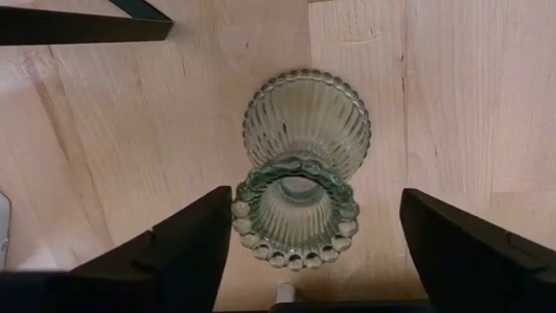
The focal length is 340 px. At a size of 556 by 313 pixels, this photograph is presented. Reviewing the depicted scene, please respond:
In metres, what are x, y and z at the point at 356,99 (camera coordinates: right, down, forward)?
(0.041, -0.029, 0.173)

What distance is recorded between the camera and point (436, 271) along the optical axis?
3.38 inches

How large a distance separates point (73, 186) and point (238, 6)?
0.488 feet

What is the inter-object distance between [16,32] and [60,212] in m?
0.174

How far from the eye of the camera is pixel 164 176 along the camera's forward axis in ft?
0.669

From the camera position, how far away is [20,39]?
0.081 m

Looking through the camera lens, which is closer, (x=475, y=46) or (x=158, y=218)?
(x=475, y=46)

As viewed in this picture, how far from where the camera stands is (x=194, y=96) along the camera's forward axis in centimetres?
18.5

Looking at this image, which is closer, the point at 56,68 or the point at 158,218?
the point at 56,68

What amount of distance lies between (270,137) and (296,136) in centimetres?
1.4

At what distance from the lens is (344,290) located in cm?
21.9

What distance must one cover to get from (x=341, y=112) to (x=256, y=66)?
50 mm

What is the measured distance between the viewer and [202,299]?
0.081 meters

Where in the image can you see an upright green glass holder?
[301,185]

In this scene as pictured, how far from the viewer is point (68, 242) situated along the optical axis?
228 mm

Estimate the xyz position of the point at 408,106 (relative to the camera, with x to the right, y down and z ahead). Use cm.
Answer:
(6.8, -2.6, 17.4)

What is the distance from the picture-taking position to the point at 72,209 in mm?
219

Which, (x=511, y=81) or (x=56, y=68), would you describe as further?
(x=56, y=68)
